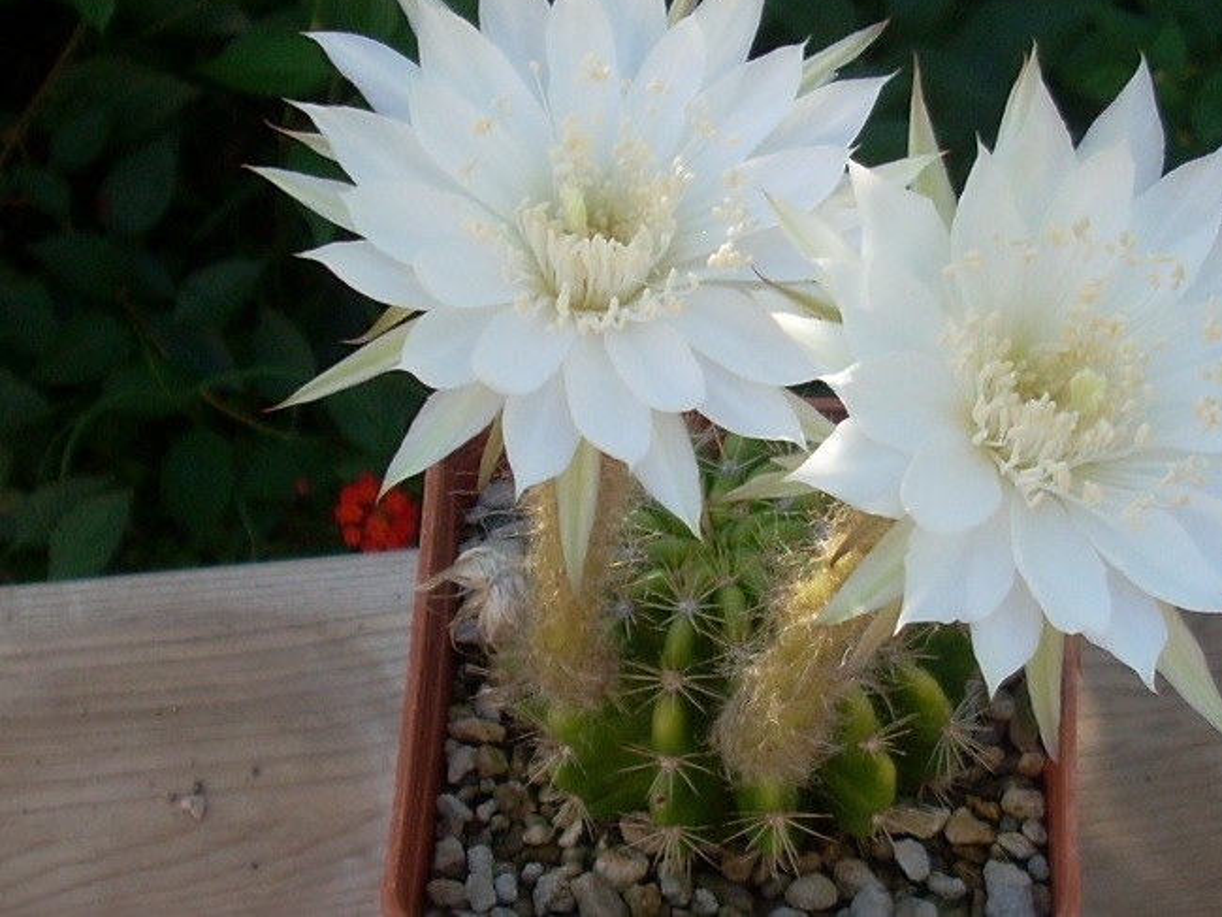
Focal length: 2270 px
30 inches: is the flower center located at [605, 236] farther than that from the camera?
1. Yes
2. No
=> 2.
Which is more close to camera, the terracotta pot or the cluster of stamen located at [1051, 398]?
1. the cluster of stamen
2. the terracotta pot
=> 1.
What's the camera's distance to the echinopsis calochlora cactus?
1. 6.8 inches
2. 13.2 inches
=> 2.
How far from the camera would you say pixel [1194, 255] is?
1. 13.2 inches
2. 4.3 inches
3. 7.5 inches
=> 1.
